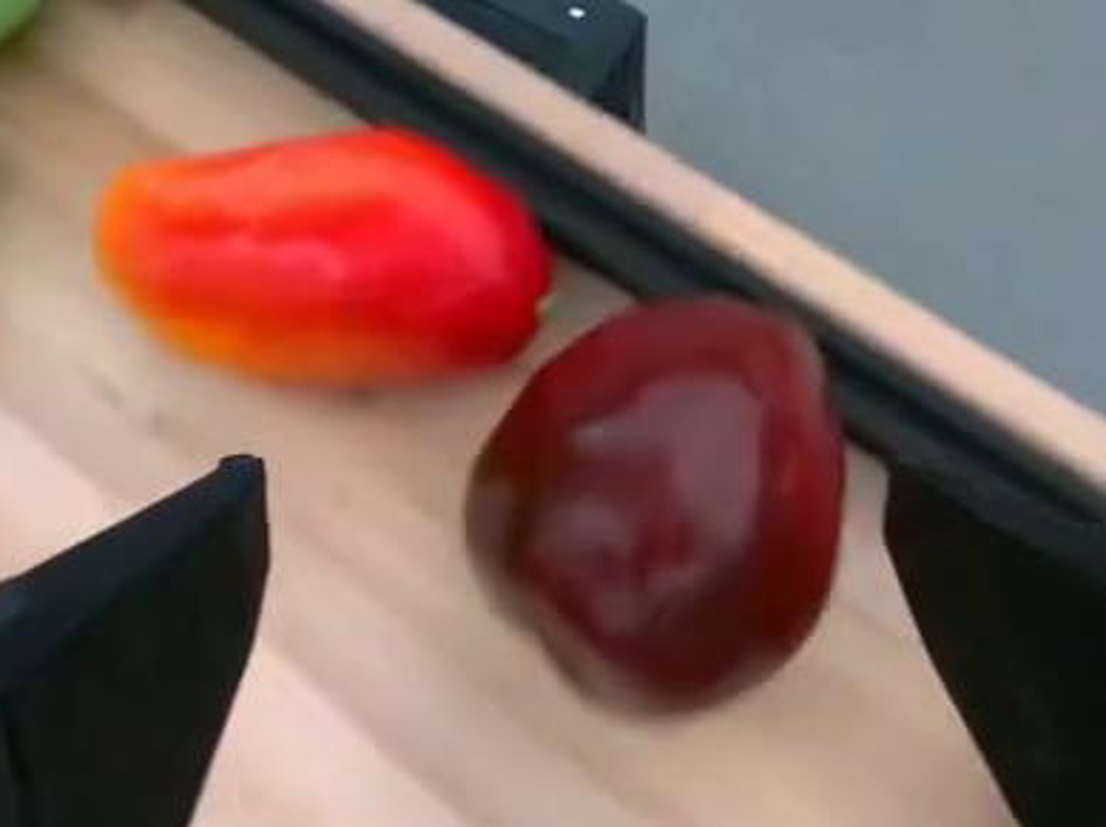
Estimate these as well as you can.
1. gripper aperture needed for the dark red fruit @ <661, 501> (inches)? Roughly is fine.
around 3 in
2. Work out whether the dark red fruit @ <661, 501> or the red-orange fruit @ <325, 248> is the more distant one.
the red-orange fruit
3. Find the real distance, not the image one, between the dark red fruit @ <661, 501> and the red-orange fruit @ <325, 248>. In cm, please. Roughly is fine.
around 10 cm
